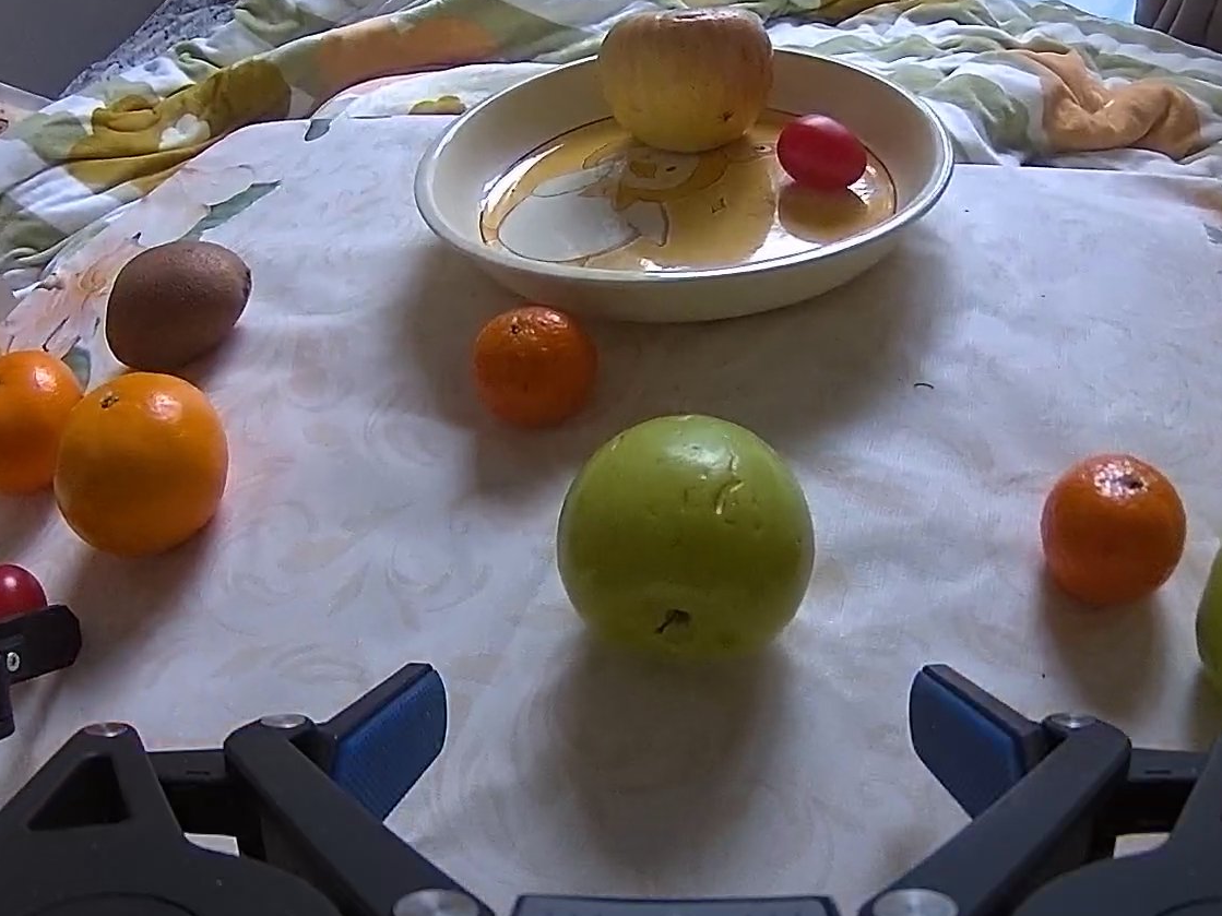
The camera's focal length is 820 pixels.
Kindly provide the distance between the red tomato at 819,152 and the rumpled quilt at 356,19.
Looks like 96.9 cm.
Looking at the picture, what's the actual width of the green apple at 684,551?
I'd say 5.2 cm.
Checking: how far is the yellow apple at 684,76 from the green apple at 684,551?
Close to 21.1 cm.
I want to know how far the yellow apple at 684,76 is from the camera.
28.3 cm from the camera.
